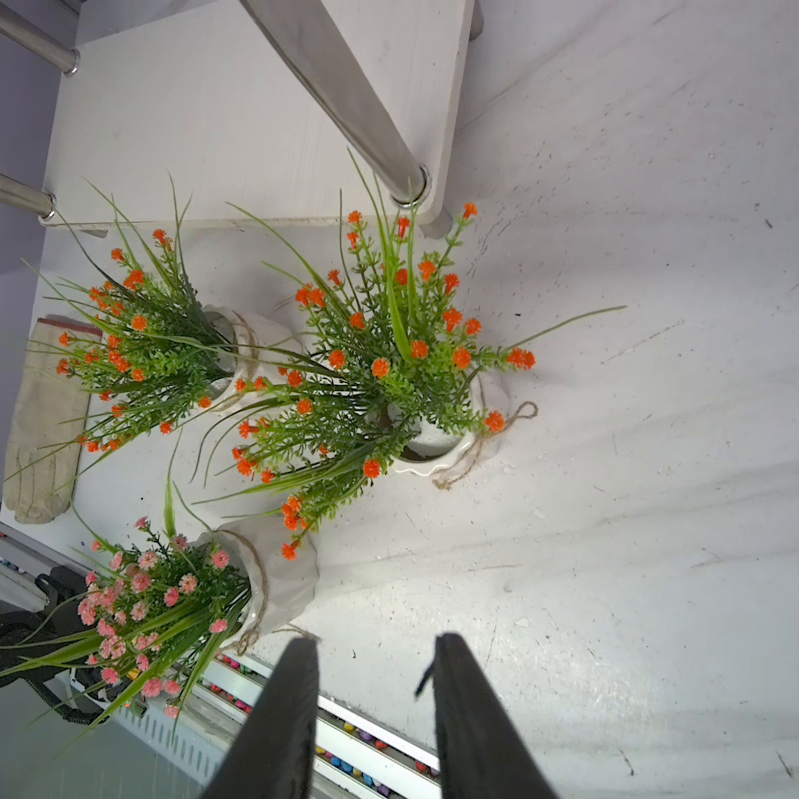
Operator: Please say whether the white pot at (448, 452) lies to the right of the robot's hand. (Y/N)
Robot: Y
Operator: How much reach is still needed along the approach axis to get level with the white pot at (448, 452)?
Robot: 17.8 cm or so.
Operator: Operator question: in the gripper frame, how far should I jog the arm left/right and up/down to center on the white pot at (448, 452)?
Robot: It's 4.6 cm to the right and 6.6 cm down.
